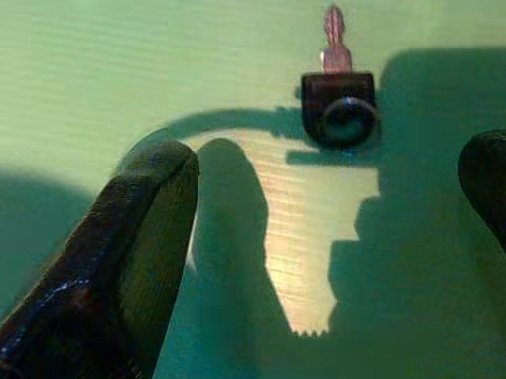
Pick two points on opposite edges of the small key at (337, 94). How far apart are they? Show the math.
True size ~ 4.1 cm
Endpoints: (328, 10), (343, 149)
Apparent size = sqrt((343 - 328)**2 + (149 - 10)**2) = 140 px
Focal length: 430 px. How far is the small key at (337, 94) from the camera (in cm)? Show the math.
Distance = focal length * true size / apparent size = 430 * 4.1 / 140 = 12.6 cm
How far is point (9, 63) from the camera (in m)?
0.132
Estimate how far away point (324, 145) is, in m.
0.116
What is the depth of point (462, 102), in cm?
11.8
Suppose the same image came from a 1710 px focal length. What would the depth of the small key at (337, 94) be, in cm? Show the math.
Distance = focal length * true size / apparent size = 1710 * 4.1 / 140 = 50.1 cm
